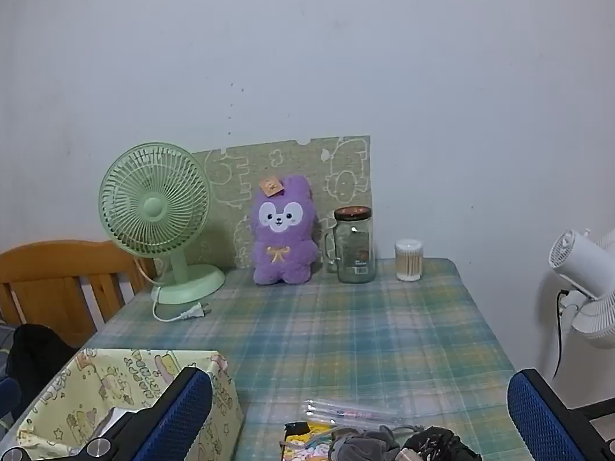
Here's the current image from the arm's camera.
> distance from camera to the patterned fabric bin located at column 97, row 382 in centimetres? Roughly is fine. Leave out the unit.
33
> Any idea how wide the purple plush is in centimetres? Roughly is fine. Leave out the unit.
12
> Checking: how far is the purple plush located at column 283, row 218 from the patterned fabric bin located at column 97, row 382 in centimetres? Roughly is fine. Leave out the unit.
46
> What's the distance to the purple plush from the camera position in centimetres? Roughly is fine. Leave out the unit.
69
> What is the real-world size of the purple plush at its longest in centimetres? Roughly is fine. Leave out the unit.
22
